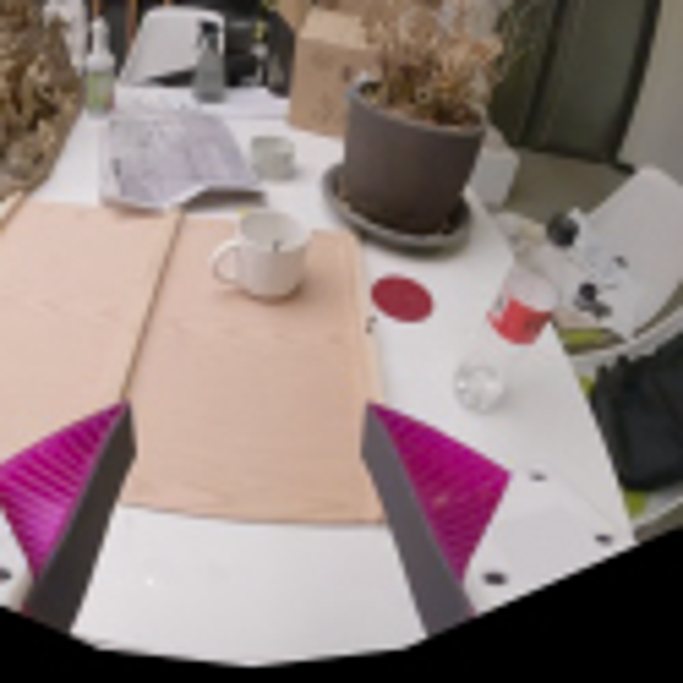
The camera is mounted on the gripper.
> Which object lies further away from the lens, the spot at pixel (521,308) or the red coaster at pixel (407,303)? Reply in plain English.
The red coaster sits farther back.
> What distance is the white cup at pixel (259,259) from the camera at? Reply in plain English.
That's 53.7 centimeters.
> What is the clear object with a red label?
It is a transparent plastic bottle.
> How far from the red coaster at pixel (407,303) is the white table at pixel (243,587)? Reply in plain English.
Close to 42.4 centimeters.
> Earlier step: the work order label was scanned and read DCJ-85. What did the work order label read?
DCJ-85
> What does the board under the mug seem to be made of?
Light wood
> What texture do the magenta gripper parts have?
They have a pattern of parallel ridges.
